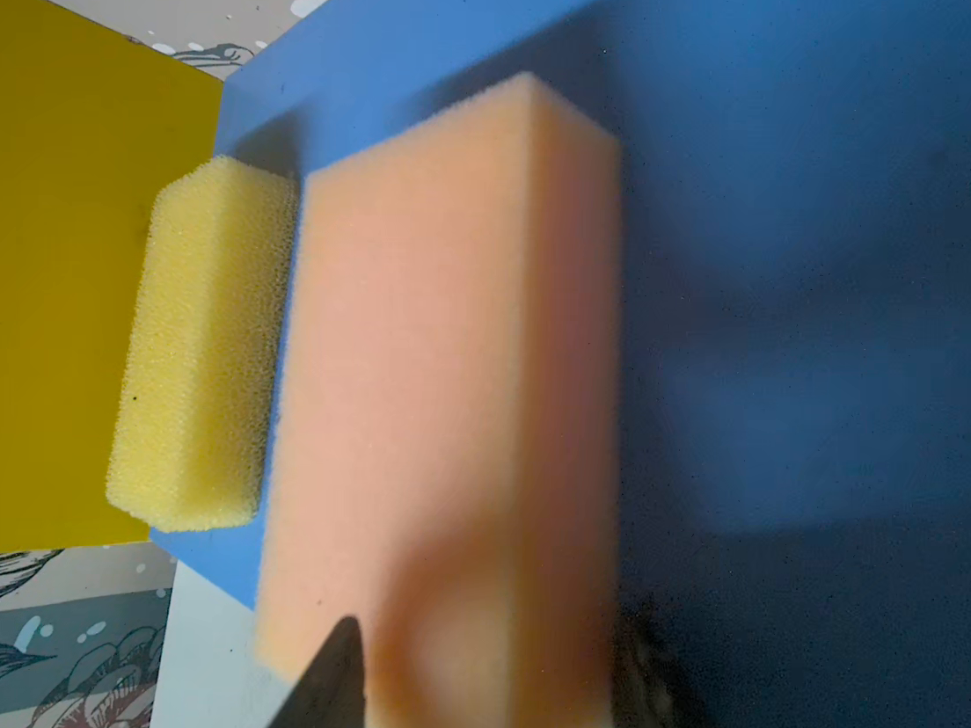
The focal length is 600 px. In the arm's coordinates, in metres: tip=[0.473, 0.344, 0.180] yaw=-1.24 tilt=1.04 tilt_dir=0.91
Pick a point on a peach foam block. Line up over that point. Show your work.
Peach foam block: pixel (444, 447)
Where the gripper would land: (485, 644)
Error right in the image: about 0.002 m
Error up in the image: about 0.028 m
Image right, in the arm's axes = (cos(yaw), sin(yaw)) = (cos(-1.24), sin(-1.24)) = (0.325, -0.946)
Image up, in the arm's axes = (-sin(yaw), cos(yaw)) = (0.946, 0.325)
Move = error right * image right + error up * image up = 0.002 * (0.325, -0.946) + 0.028 * (0.946, 0.325) = (0.027, 0.007) m
New position = tip + move = (0.473, 0.344) + (0.027, 0.007) = (0.500, 0.351) m
Length of the move = sqrt(0.027^2 + 0.007^2) = 0.028 m
Lined up already (within 0.02 m)? 0.028 >= 0.02, so no
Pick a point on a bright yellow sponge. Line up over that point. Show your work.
Bright yellow sponge: pixel (186, 465)
Where the gripper would land: (485, 644)
Error right in the image: about -0.118 m
Error up in the image: about 0.034 m
Image right, in the arm's axes = (cos(yaw), sin(yaw)) = (cos(-1.24), sin(-1.24)) = (0.325, -0.946)
Image up, in the arm's axes = (-sin(yaw), cos(yaw)) = (0.946, 0.325)
Move = error right * image right + error up * image up = -0.118 * (0.325, -0.946) + 0.034 * (0.946, 0.325) = (-0.006, 0.123) m
New position = tip + move = (0.473, 0.344) + (-0.006, 0.123) = (0.467, 0.467) m
Length of the move = sqrt((-0.006)^2 + 0.123^2) = 0.123 m
Lined up already (within 0.02 m)? 0.123 >= 0.02, so no
